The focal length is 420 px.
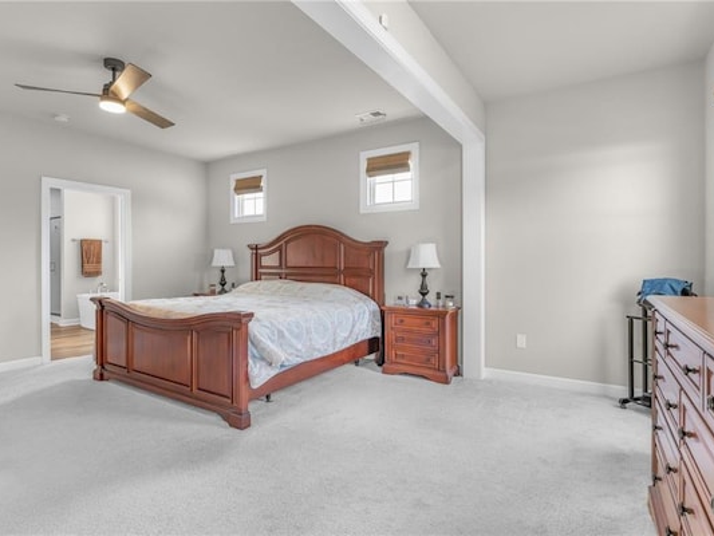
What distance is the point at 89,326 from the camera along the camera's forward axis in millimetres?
6977

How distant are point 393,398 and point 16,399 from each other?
3102 millimetres

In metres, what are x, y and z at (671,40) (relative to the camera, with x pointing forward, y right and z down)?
(3.08, 2.22, -1.61)

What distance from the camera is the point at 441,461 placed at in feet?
7.87

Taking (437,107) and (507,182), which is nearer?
(437,107)

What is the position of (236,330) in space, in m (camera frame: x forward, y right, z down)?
(2.85, -0.84, 0.43)

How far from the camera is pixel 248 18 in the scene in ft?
8.67

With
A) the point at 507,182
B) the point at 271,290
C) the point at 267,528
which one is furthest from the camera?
the point at 271,290

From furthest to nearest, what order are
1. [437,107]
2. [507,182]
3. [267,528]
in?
[507,182], [437,107], [267,528]

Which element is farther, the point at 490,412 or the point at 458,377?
the point at 458,377

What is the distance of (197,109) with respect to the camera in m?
4.18

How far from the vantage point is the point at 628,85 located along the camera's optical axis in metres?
3.62

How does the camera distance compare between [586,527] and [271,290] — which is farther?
[271,290]

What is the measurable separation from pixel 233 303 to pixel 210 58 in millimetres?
2223

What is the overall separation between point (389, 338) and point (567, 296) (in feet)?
5.55

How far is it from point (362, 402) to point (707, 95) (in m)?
3.51

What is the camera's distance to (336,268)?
5017mm

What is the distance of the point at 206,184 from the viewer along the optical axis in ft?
21.2

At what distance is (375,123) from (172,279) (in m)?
3.68

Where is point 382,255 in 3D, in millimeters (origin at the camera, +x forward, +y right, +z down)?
(4778, 280, -146)

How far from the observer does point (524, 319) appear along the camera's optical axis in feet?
13.3

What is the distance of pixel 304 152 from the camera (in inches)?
214

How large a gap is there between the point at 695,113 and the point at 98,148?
241 inches
